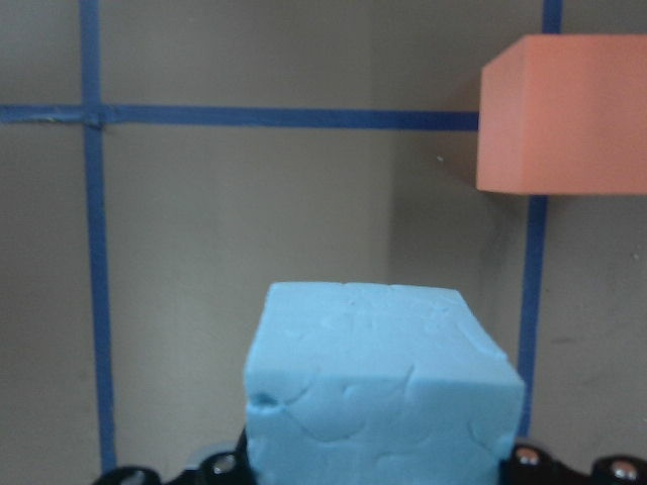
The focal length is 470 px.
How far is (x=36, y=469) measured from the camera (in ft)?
0.94

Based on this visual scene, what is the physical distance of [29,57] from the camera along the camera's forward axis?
0.834 feet

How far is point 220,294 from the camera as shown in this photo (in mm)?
269

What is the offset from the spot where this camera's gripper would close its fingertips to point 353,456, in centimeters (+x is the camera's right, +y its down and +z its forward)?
(-0.6, -1.1, -5.7)

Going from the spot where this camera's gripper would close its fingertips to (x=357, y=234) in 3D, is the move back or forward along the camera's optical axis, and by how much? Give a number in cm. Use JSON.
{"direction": "forward", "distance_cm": 10.2}

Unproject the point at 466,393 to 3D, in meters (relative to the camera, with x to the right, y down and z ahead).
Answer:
(0.030, 0.032, 0.100)

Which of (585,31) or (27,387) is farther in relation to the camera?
(27,387)

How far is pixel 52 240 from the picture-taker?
267mm

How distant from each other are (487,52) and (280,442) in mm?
227

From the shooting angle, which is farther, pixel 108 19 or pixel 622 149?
pixel 108 19

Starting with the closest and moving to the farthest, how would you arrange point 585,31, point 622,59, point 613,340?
1. point 622,59
2. point 585,31
3. point 613,340

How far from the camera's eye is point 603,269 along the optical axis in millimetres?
262

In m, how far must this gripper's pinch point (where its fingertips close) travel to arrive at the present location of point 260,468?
0.06

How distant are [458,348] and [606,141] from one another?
12.9 cm

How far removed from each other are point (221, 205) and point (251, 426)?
177mm

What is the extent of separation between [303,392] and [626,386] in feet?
0.83

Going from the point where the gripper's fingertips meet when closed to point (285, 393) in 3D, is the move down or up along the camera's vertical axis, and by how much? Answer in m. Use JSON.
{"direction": "up", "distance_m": 0.026}

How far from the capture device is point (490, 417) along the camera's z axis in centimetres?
10.1

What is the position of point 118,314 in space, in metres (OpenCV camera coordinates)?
(-0.119, 0.042, 0.272)

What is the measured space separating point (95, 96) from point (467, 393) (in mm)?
247

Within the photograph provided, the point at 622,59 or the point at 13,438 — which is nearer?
the point at 622,59

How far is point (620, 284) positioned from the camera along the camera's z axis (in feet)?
0.86

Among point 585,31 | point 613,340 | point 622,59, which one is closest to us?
point 622,59

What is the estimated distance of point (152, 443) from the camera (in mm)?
281

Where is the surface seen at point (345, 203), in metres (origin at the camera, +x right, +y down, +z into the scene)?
(0.011, -0.022, 0.261)

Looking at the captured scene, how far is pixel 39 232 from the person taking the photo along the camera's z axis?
26.6 centimetres

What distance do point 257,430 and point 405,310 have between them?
52 mm
